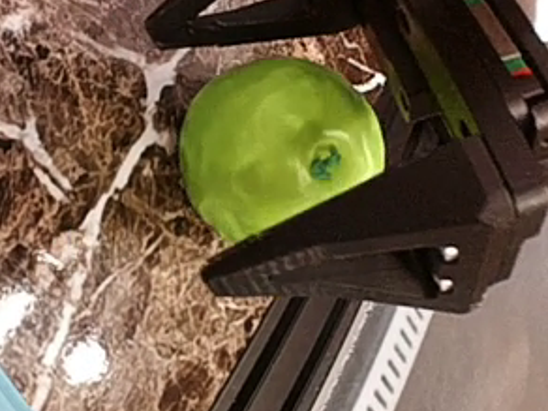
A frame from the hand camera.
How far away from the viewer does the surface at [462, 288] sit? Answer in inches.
6.7 inches
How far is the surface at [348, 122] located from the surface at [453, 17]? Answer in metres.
0.072 metres
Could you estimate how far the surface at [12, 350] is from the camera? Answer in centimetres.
20.1 centimetres
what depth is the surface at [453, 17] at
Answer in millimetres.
158 millimetres
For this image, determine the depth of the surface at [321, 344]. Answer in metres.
0.325 metres
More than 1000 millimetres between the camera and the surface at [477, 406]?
No
